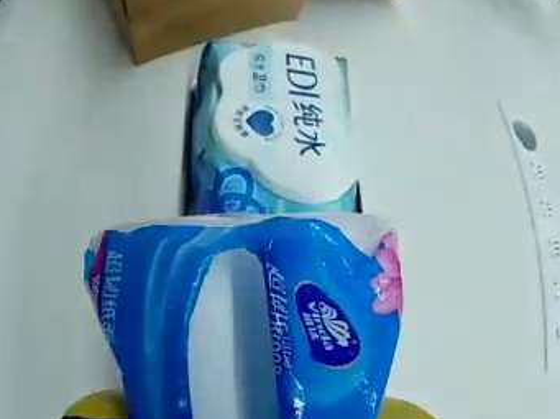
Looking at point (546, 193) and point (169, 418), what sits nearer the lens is point (169, 418).
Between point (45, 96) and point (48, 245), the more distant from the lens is point (45, 96).
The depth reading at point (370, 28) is 31.2 cm.
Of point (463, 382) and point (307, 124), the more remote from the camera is point (463, 382).
